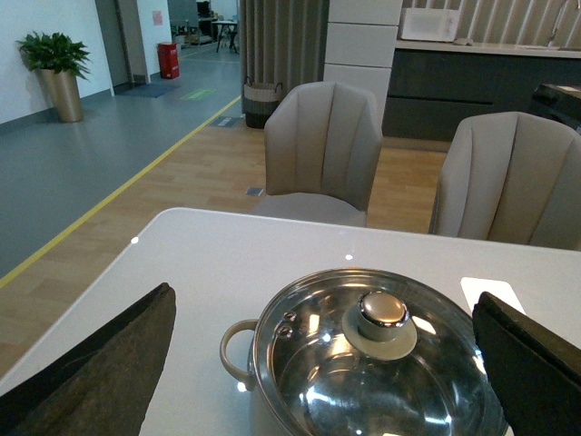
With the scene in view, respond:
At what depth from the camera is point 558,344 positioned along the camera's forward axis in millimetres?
77

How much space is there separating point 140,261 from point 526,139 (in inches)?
45.45

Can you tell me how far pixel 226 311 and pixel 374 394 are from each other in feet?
0.898

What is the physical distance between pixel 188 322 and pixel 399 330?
1.195 ft

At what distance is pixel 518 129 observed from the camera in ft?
3.697

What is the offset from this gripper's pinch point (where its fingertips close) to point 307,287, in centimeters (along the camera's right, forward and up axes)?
(1.2, 32.6, -5.4)

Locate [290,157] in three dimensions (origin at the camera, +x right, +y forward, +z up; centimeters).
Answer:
(0.1, 153.5, 27.6)

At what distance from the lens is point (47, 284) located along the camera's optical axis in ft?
5.619

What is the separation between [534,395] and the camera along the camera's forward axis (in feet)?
0.257

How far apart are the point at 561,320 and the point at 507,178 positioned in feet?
2.225

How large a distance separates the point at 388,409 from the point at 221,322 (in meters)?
0.275

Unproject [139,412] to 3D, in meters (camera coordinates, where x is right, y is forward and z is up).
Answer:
(-0.035, 0.083, -0.044)

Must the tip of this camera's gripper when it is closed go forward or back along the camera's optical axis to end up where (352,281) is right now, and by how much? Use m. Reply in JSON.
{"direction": "forward", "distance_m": 0.341}

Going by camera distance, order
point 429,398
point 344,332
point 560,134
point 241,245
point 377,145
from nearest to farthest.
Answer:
point 344,332, point 429,398, point 241,245, point 560,134, point 377,145

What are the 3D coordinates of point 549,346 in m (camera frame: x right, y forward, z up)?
(0.055, 0.076, -0.026)

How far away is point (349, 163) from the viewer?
1476 millimetres

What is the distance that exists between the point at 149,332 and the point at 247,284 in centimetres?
57.4

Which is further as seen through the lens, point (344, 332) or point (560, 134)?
point (560, 134)

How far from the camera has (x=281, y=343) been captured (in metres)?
0.381

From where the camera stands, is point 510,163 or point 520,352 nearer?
point 520,352

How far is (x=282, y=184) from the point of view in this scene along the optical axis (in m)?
1.581

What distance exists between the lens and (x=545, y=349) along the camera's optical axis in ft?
0.248

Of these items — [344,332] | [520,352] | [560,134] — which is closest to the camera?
[520,352]

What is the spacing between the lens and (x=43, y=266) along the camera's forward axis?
183.1cm

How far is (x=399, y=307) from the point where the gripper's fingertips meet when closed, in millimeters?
243

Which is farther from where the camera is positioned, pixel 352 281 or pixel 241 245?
pixel 241 245

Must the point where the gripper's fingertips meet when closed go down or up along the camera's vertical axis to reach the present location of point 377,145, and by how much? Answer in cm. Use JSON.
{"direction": "up", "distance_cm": 30.7}
